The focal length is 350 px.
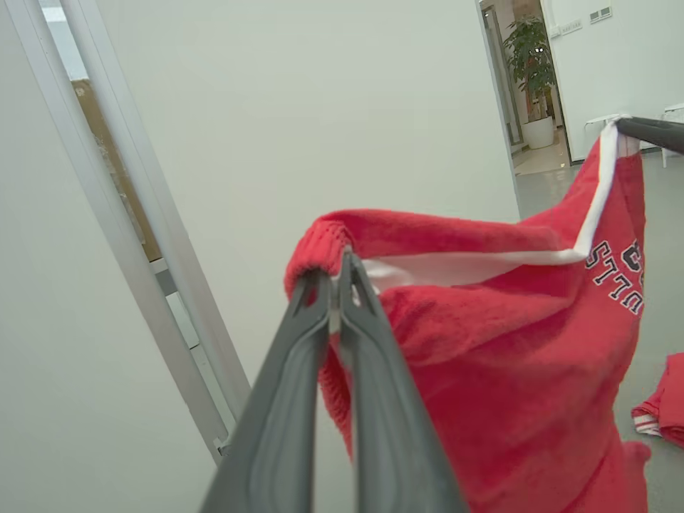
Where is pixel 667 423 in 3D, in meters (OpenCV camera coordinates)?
(0.436, 0.224, 0.472)

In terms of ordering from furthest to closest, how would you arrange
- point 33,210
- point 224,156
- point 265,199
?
1. point 265,199
2. point 224,156
3. point 33,210

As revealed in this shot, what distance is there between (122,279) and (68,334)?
82 mm

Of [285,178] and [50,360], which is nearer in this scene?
[50,360]

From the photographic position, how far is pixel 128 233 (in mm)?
403

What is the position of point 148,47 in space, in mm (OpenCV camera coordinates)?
(-218, -237, 366)

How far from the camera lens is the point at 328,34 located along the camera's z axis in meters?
0.51

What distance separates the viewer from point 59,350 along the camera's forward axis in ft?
1.21

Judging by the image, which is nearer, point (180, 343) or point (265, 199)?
point (180, 343)

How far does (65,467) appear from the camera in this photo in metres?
0.37

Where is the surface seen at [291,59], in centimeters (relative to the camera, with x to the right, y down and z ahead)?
(-7.1, -27.8, 47.4)

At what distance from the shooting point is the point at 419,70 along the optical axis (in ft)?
2.04

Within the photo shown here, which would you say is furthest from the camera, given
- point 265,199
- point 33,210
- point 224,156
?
point 265,199

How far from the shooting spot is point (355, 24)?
20.97 inches

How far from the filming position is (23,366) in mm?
348

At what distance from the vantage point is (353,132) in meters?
0.55

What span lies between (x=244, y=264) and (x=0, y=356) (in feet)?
0.93

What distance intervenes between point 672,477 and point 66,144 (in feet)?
2.54

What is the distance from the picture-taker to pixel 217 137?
0.43 meters

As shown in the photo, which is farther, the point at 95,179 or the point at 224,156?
the point at 224,156

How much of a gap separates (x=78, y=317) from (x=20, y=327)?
0.177ft

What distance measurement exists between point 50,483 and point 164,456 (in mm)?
122

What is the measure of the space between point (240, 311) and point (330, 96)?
346 millimetres
